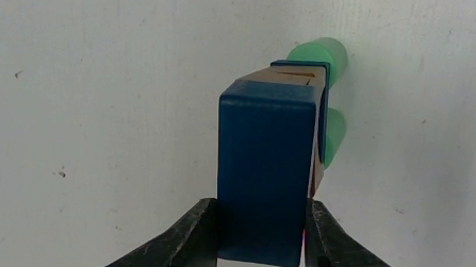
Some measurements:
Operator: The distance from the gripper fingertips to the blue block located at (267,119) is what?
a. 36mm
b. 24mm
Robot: a
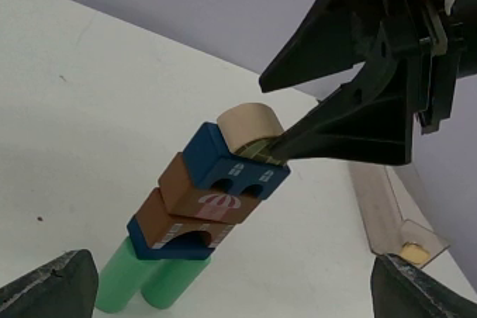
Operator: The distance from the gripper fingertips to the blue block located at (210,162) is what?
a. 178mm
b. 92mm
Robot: a
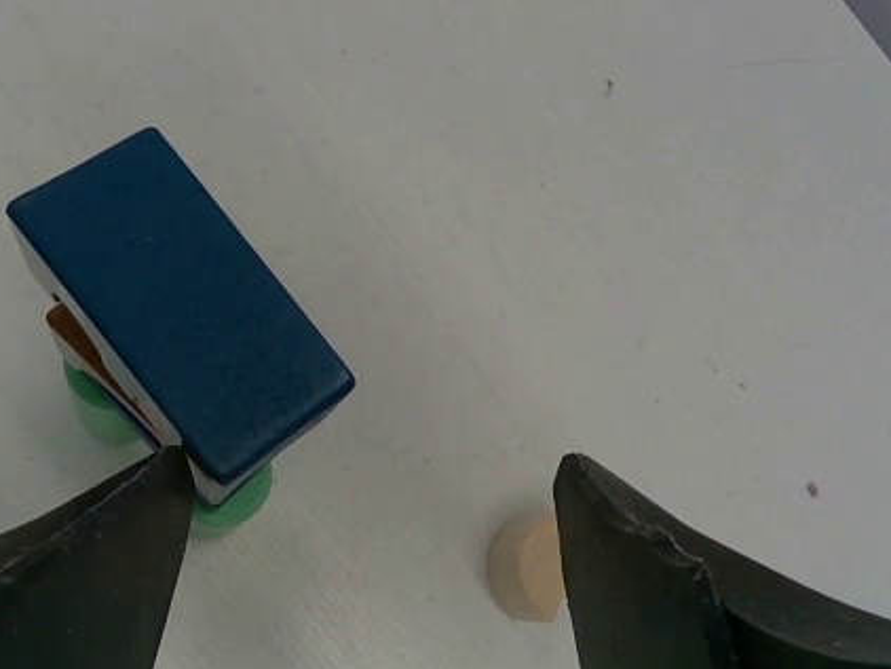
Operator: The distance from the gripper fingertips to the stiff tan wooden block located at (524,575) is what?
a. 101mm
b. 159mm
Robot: b
